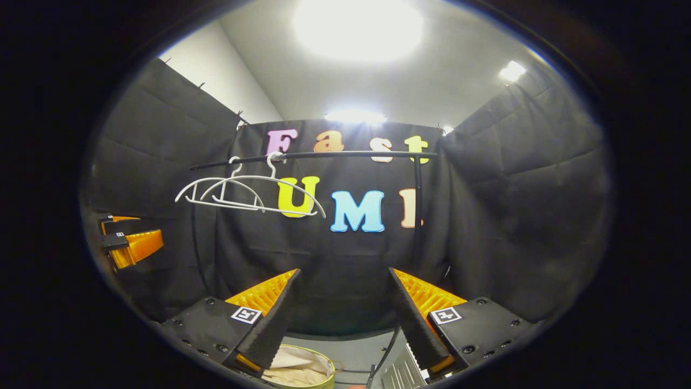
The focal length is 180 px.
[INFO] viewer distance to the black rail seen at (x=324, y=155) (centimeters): 45.8
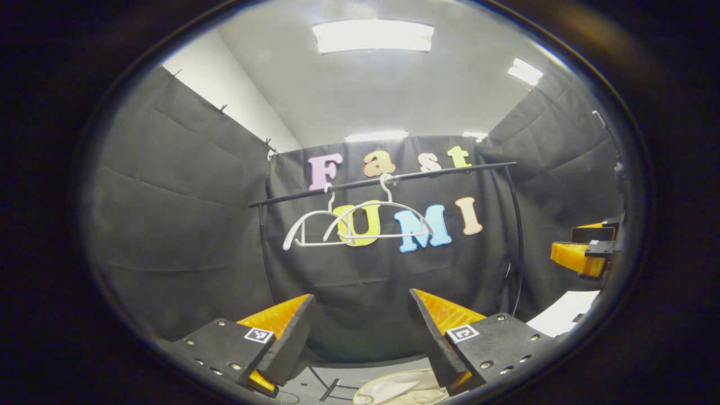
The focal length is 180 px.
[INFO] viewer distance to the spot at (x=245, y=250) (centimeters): 87.4
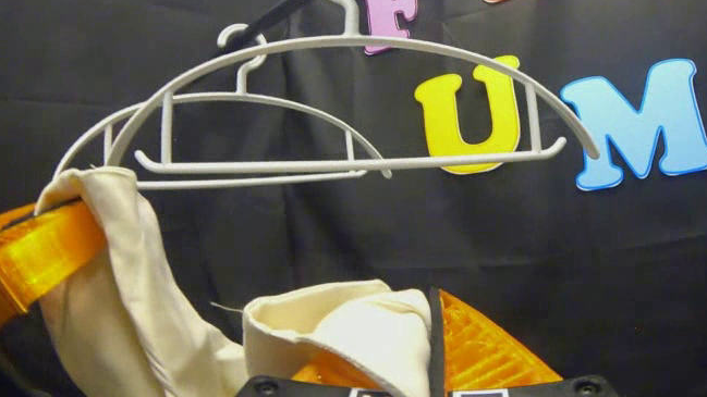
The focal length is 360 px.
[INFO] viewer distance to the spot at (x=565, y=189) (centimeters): 63.7
